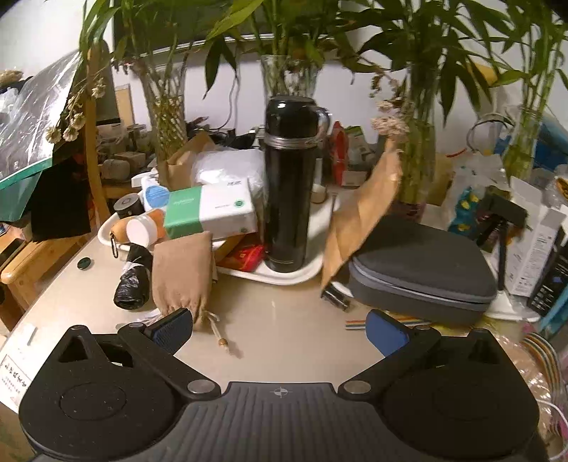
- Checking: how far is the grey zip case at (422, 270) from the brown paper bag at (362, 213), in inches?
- Straight line: 4.2 inches.
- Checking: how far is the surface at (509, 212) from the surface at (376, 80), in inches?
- Straight line: 11.1 inches.
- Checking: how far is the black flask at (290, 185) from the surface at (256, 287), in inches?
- Straight line: 5.9 inches.
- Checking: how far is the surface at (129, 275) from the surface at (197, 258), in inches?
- Straight line: 4.3 inches.
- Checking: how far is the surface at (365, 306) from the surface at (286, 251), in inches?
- Straight line: 5.2 inches.
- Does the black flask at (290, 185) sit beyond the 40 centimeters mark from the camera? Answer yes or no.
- no
